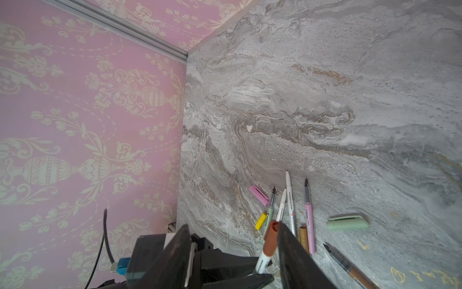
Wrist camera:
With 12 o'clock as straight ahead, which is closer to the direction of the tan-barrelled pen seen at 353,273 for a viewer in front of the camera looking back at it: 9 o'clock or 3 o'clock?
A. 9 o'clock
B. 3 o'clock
A
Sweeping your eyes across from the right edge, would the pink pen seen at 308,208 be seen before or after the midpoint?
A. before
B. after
A
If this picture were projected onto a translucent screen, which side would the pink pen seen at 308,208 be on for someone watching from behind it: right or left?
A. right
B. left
B
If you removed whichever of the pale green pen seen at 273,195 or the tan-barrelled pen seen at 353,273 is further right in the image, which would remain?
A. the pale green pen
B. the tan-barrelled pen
A
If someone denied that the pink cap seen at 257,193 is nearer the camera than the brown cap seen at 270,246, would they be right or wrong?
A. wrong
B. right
B
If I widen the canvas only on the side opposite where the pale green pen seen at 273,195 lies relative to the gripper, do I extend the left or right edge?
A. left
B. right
A
